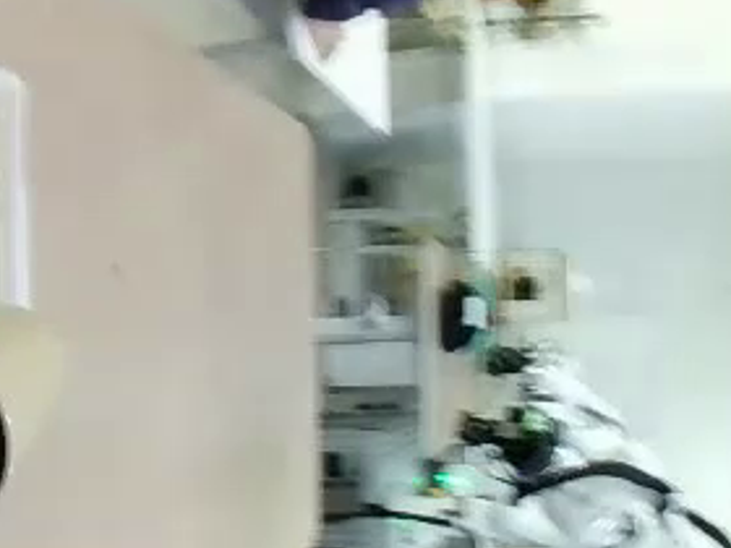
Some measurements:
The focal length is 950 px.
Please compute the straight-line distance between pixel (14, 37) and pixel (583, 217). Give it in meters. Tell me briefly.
Around 4.310 m, point to point.

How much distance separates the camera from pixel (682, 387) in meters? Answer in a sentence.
That's 4.586 m.

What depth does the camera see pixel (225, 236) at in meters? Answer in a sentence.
Pixel (225, 236) sits about 0.985 m away.

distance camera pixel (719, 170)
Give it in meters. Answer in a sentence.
It's roughly 4.527 m from the lens.

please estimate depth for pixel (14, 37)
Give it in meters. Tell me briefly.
Estimated at 0.620 m.

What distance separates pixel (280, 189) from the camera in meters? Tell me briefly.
Somewhere near 1.166 m.

